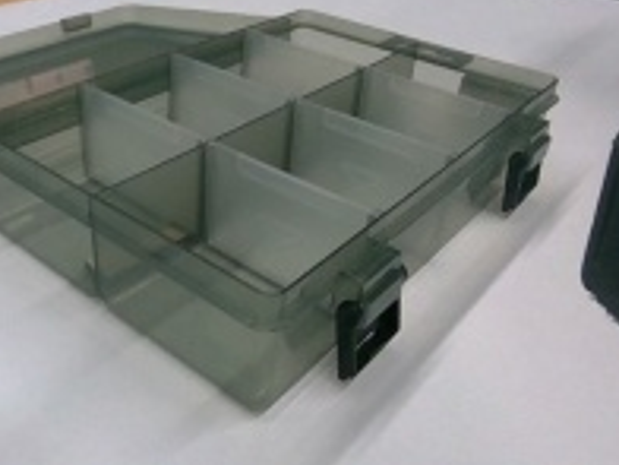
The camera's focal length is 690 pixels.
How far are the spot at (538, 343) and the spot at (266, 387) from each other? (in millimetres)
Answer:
91mm.
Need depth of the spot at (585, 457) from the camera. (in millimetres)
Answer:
186mm.
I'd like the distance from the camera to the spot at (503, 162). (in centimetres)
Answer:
26.7cm.
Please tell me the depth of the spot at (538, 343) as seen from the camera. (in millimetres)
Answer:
220mm.
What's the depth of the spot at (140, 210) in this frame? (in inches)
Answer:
8.0in.
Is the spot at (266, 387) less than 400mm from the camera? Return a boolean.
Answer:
True
